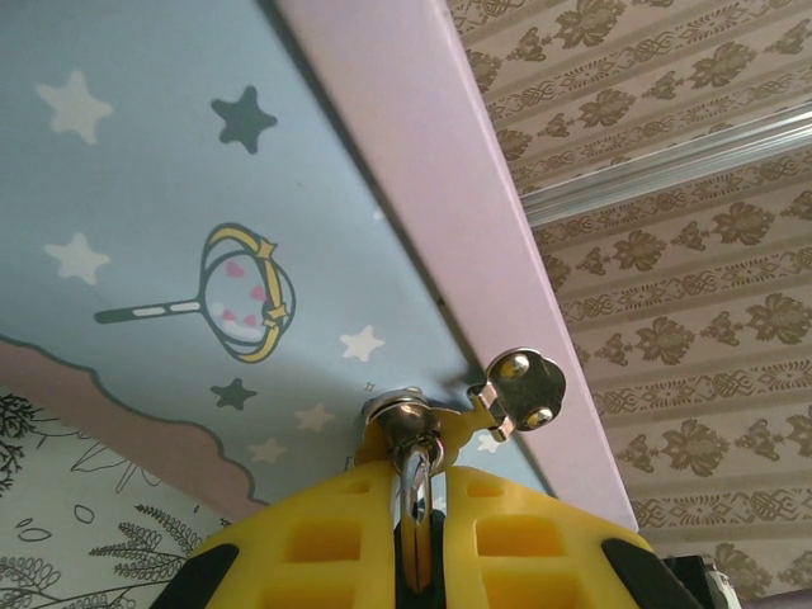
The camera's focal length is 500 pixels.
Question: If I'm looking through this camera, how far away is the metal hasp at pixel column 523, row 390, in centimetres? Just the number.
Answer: 8.6

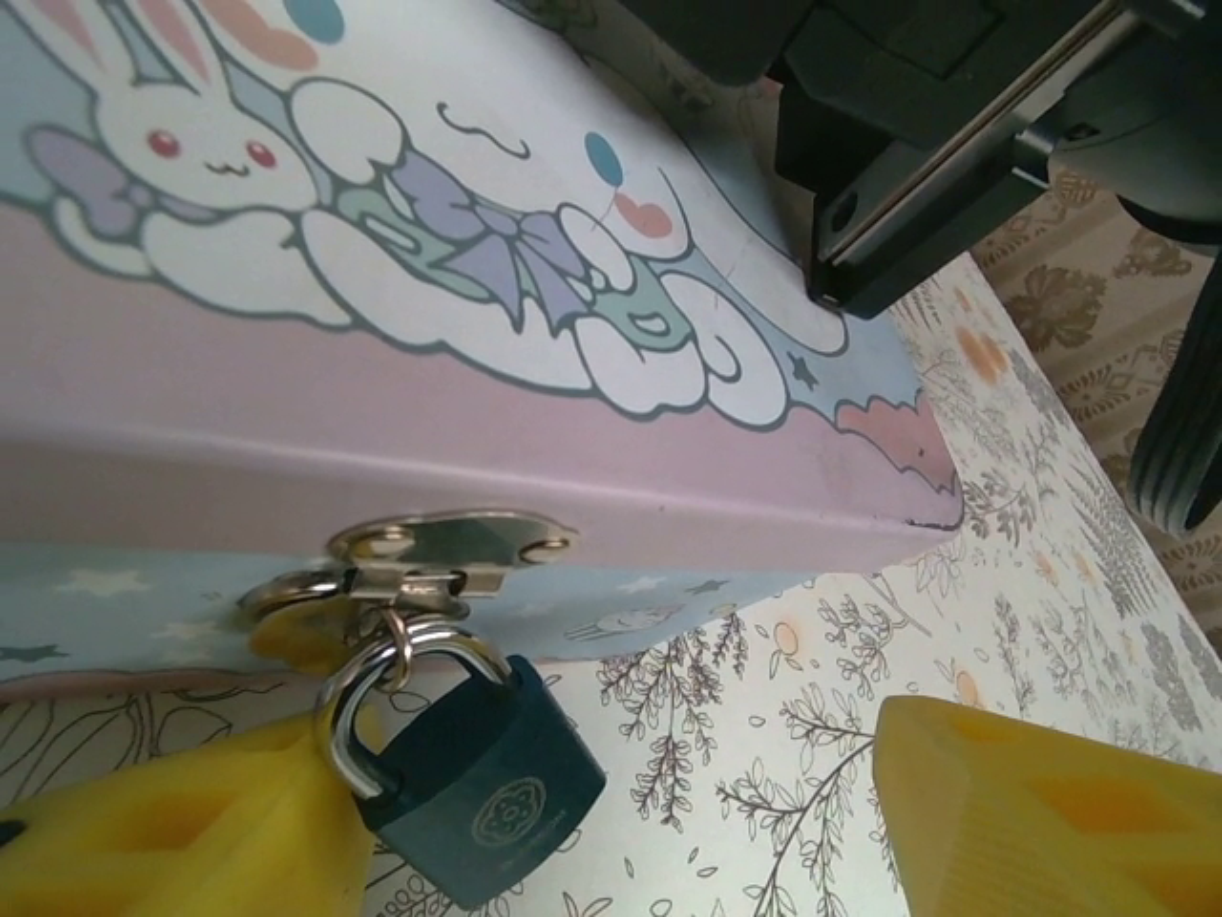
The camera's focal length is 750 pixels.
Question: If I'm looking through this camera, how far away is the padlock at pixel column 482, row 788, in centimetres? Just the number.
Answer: 8.2

